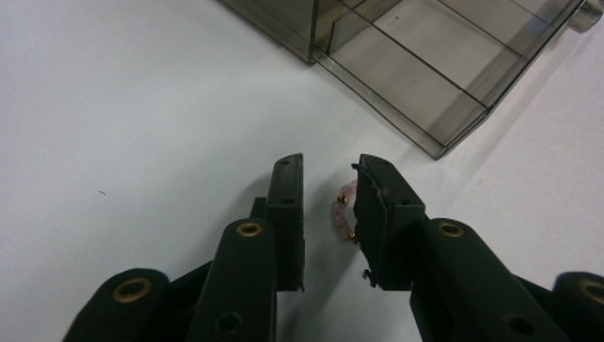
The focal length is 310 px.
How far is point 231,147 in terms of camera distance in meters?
0.120

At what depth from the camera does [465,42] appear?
151 mm

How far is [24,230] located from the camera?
10.2 centimetres

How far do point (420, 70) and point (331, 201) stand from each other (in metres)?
0.055

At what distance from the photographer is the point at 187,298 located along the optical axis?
0.063 meters

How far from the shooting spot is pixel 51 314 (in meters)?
0.092

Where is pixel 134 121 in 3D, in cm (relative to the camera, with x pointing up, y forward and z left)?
(2.0, 12.2, 6.6)

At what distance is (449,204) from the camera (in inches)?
4.53

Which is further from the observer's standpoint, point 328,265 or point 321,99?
point 321,99

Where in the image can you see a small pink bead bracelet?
(339, 211)

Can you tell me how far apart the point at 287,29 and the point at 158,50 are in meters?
0.059

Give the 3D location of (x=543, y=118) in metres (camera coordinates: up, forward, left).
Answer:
(0.023, 0.135, -0.106)

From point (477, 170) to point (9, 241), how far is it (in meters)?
0.168

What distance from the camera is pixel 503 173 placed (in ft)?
0.400

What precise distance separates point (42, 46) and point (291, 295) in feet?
0.494

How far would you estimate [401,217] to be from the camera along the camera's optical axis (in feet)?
0.231

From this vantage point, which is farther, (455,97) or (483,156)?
(483,156)

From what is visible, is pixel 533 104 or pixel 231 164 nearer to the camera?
pixel 231 164
